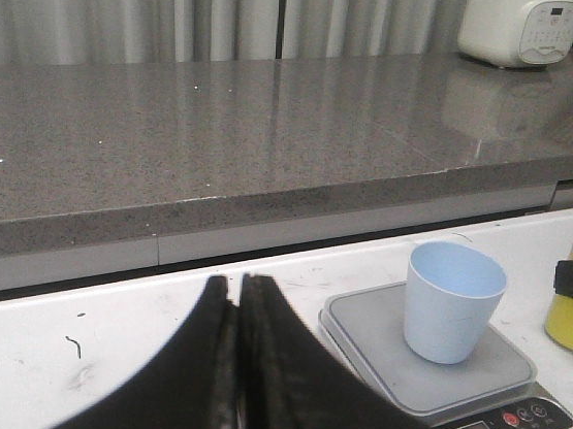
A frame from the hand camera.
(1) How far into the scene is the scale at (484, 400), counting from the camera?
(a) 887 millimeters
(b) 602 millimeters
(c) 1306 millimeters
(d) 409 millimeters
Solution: (d) 409 millimeters
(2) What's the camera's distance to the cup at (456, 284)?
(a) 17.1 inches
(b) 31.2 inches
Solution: (a) 17.1 inches
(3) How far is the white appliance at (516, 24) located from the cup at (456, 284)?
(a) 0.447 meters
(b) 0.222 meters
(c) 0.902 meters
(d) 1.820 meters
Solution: (c) 0.902 meters
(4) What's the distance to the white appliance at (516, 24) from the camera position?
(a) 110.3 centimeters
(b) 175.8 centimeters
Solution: (a) 110.3 centimeters
